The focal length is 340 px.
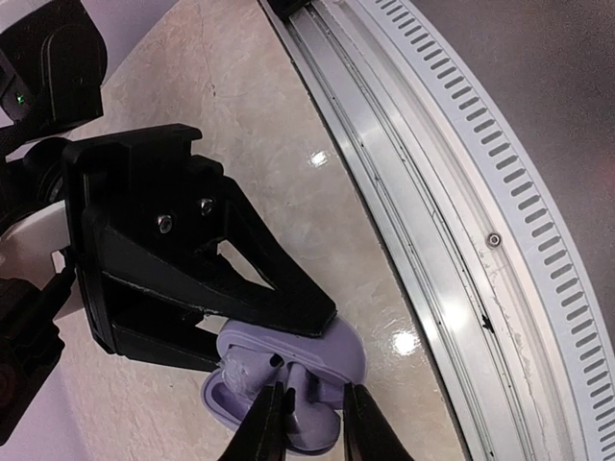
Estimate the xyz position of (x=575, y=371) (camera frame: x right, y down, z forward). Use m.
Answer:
(0.189, 0.099, 0.174)

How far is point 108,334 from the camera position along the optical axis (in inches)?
4.82

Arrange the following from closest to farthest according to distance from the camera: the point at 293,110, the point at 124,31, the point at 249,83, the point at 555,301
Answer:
the point at 555,301
the point at 293,110
the point at 249,83
the point at 124,31

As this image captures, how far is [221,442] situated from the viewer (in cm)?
31.9

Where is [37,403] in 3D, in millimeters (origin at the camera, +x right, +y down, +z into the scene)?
(-564, 360, 483)

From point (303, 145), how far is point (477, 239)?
168 millimetres

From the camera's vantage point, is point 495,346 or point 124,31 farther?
point 124,31

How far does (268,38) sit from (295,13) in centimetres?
4.1

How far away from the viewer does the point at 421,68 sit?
24.8cm

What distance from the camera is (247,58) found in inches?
13.55

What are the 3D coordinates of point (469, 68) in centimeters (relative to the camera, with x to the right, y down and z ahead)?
(12.8, -13.0, 22.9)

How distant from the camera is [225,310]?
0.100m

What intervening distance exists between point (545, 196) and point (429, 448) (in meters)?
0.210

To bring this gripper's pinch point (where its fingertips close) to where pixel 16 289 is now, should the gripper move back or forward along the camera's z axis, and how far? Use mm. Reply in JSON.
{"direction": "back", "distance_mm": 17}

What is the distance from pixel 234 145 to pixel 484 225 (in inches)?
9.77

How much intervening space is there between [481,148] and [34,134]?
0.933 ft

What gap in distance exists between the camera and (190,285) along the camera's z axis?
0.099 meters

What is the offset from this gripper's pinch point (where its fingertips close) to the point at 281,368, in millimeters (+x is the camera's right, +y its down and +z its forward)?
(-10, -9, 4)

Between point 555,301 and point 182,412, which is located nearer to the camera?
point 555,301

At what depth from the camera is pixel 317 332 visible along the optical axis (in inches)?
3.97

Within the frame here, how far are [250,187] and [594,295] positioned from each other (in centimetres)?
30.7

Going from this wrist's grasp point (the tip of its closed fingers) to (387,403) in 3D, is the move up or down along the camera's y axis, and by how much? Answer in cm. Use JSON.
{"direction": "down", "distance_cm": 8.6}

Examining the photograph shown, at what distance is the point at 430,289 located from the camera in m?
0.236

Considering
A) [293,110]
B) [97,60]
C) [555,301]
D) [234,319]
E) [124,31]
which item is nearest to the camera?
[234,319]

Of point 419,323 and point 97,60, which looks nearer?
point 97,60

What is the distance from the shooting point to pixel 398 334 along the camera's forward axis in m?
0.244

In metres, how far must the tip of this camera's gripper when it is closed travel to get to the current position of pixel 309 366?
0.011
